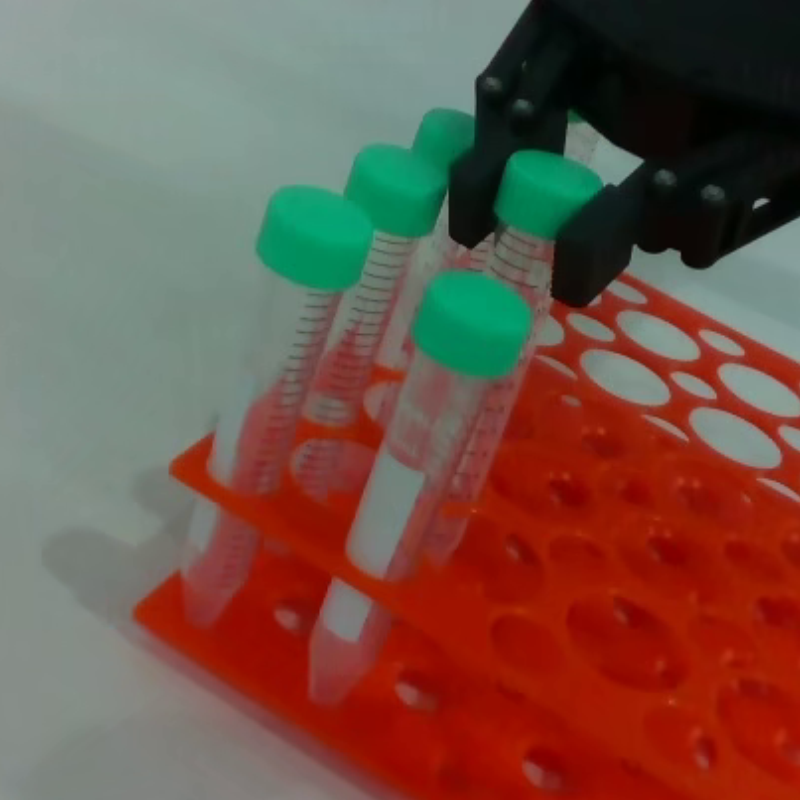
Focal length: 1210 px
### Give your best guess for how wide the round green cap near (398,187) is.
I'd estimate 1.9 cm.

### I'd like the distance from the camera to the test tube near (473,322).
Maybe 21.1 cm.

